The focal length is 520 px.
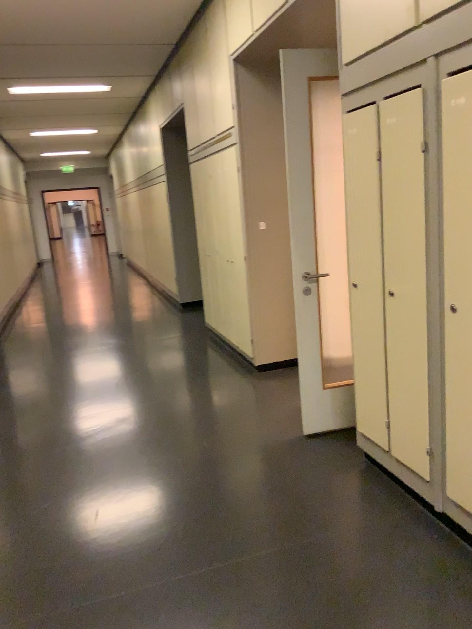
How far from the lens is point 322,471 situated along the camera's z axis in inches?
107

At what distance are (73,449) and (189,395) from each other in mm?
1011

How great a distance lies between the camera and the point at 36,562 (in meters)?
2.19

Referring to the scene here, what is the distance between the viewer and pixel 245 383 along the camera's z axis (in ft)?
13.5

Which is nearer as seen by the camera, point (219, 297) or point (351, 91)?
point (351, 91)

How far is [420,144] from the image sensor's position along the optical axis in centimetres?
190

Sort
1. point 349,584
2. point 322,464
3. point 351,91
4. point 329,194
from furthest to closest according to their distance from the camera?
point 329,194
point 322,464
point 351,91
point 349,584

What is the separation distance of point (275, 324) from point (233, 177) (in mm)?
1231

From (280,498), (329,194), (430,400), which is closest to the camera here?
(430,400)

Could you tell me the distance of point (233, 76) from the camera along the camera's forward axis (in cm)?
378

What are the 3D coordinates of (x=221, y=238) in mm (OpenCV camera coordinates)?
(-116, -590, 4449)

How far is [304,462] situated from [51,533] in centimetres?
131

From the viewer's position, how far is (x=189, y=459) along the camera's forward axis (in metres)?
2.97

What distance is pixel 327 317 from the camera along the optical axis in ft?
9.59

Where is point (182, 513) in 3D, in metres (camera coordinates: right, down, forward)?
(-0.25, 0.97, 2.45)

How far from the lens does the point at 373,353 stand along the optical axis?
242 centimetres

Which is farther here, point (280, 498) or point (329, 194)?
point (329, 194)

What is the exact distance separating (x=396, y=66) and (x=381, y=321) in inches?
41.7

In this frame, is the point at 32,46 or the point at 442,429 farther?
the point at 32,46

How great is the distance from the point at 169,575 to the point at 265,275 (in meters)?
2.58

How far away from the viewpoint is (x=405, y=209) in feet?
6.90

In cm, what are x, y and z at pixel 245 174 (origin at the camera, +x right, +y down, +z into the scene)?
(8, -102, 400)

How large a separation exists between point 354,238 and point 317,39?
1.67 meters
